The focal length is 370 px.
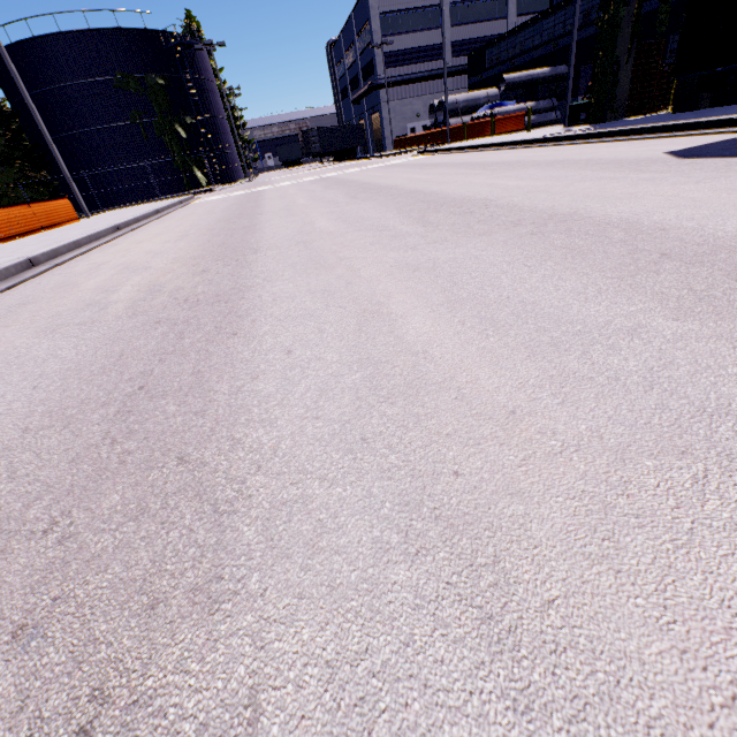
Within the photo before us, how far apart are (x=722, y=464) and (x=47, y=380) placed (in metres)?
3.70

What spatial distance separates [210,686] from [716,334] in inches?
95.0

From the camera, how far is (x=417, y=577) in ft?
3.34

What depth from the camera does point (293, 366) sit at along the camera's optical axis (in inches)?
86.1

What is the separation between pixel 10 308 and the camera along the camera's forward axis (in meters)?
4.88

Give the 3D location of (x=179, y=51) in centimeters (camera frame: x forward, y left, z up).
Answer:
(3291, 1692, 2833)

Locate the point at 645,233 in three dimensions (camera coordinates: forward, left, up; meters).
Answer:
(3.23, -2.43, 1.19)

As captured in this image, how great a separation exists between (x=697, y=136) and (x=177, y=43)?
3928cm

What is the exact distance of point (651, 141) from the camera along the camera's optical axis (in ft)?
30.8

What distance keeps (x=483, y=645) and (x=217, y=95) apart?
4980 cm

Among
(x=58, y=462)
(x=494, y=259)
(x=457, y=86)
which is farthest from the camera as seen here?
(x=457, y=86)

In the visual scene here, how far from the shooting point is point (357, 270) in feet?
12.2

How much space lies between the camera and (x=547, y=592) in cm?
94

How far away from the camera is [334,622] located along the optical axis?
96cm

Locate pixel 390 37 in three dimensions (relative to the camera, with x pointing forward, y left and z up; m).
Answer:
(40.41, -2.46, 36.30)

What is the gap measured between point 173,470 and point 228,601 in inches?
28.2

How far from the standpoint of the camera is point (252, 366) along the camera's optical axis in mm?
2273

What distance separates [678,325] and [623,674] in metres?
1.76

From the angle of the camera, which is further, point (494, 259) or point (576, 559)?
point (494, 259)

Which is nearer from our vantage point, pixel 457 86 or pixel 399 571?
pixel 399 571

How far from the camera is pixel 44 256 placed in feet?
25.6

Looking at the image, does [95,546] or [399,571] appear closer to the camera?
[399,571]

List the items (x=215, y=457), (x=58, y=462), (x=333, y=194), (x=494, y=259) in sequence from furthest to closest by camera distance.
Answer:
1. (x=333, y=194)
2. (x=494, y=259)
3. (x=58, y=462)
4. (x=215, y=457)
